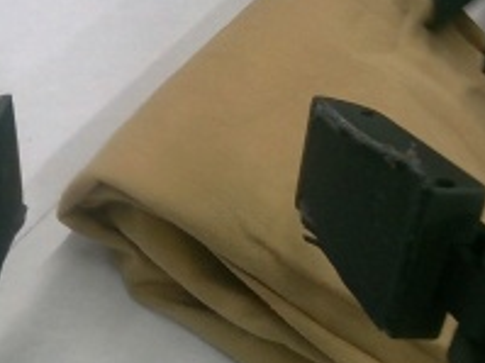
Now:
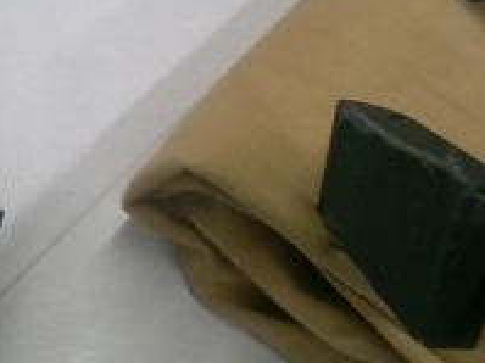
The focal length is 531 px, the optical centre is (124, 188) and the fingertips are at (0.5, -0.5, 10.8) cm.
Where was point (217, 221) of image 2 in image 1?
[137, 226]
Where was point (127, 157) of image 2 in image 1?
[67, 176]
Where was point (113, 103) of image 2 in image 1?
[59, 131]
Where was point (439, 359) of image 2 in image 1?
[341, 338]
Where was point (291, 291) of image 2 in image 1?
[208, 282]
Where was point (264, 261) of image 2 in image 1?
[179, 260]
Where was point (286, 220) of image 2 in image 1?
[194, 221]
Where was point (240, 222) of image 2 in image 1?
[154, 226]
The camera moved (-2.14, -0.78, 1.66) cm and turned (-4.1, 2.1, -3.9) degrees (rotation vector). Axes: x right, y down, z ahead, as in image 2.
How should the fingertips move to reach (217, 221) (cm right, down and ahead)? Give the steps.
Match in image 1: (137, 226)
Lens distortion: small
With the camera's turn undone = (137, 226) rotated by (4.1, -2.1, 3.9) degrees = (116, 188)
Parallax in x = 116 - 217 = -101 px
Pixels from centre = 116 - 124 = -8 px
Depth = (focal length * move right - pixels from centre * move ahead) / parallax = (531 * (-2.14) - (-8) * 1.66) / (-101) = (-1136.34 - (-13.28)) / (-101) = -1123.06 / (-101) = 11.1 cm
Right of the camera = (x - centre x) * depth / focal length = (217 - 124) * 11.1 / 531 = 1.9 cm
Down from the camera = (y - centre y) * depth / focal length = (221 - 188) * 11.1 / 531 = 0.7 cm
From the fingertips = (right, down, depth) - fingertips = (1.9, 0.7, 11.1) - (0.5, -0.5, 10.8) = (1.4, 1.2, 0.3) cm
Between the fingers? maybe
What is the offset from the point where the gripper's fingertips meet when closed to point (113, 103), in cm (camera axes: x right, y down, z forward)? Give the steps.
Match in image 1: (59, 131)
Lens distortion: small
With the camera's turn undone = (59, 131) rotated by (4.1, -2.1, 3.9) degrees = (44, 87)
Parallax in x = 44 - 113 = -69 px
Pixels from centre = 44 - 124 = -80 px
Depth = (focal length * move right - pixels from centre * move ahead) / parallax = (531 * (-2.14) - (-80) * 1.66) / (-69) = (-1136.34 - (-132.8)) / (-69) = -1003.54 / (-69) = 14.5 cm
Right of the camera = (x - centre x) * depth / focal length = (113 - 124) * 14.5 / 531 = -0.3 cm
Down from the camera = (y - centre y) * depth / focal length = (103 - 188) * 14.5 / 531 = -2.3 cm
From the fingertips = (right, down, depth) - fingertips = (-0.3, -2.3, 14.5) - (0.5, -0.5, 10.8) = (-0.8, -1.8, 3.7) cm
Between the fingers? no
